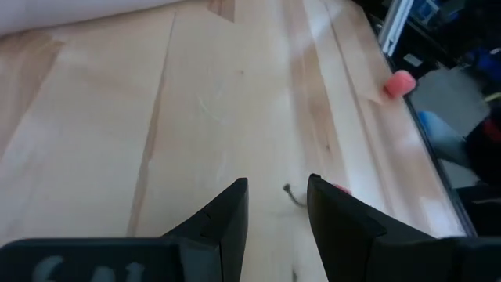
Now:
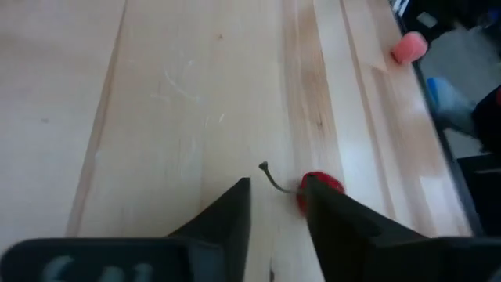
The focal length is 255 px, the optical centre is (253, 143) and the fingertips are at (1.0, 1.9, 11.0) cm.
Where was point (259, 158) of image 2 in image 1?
[277, 175]
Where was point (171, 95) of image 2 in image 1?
[205, 118]
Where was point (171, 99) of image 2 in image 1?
[205, 122]
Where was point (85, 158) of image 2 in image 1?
[141, 165]
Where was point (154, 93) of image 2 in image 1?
[192, 116]
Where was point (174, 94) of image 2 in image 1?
[208, 117]
